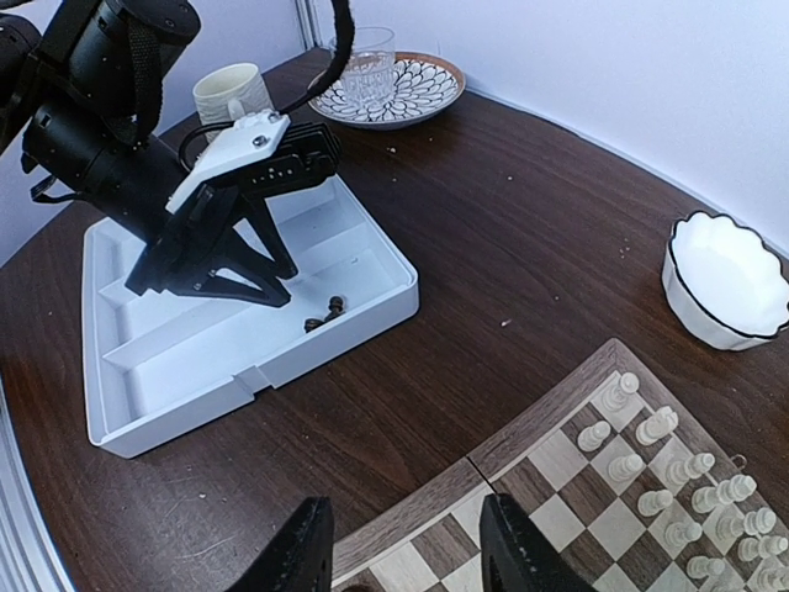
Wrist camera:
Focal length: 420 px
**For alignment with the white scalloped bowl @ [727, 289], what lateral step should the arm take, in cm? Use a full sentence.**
The sideways correction needed to align the end effector with the white scalloped bowl @ [727, 289] is 31 cm right.

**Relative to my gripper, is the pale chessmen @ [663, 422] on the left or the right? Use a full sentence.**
Measured against the claw, the pale chessmen @ [663, 422] lies right.

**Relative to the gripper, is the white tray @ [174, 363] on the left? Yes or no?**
Yes.

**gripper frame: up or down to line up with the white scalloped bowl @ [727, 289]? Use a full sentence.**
For pointing at the white scalloped bowl @ [727, 289], the required vertical shift in the end effector's frame is down.

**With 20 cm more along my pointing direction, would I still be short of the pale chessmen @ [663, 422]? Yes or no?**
No.

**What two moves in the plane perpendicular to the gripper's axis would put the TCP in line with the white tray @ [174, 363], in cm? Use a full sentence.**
To line the gripper up with the white tray @ [174, 363] in its own frame, it should move 20 cm left and 10 cm down.

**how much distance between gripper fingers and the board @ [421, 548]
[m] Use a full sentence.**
Right now, the board @ [421, 548] is 0.15 m from the gripper tips.

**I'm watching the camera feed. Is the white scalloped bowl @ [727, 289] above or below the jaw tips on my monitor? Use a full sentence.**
In the photo, the white scalloped bowl @ [727, 289] is above the jaw tips.

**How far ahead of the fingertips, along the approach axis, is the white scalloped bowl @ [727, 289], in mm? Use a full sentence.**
Along the tool axis, the white scalloped bowl @ [727, 289] sits beyond the tool tip by 229 mm.

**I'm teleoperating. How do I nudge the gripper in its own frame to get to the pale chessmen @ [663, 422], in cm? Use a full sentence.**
In the gripper frame, the offset from the fingertips to the pale chessmen @ [663, 422] is 16 cm right, 7 cm down and 10 cm forward.

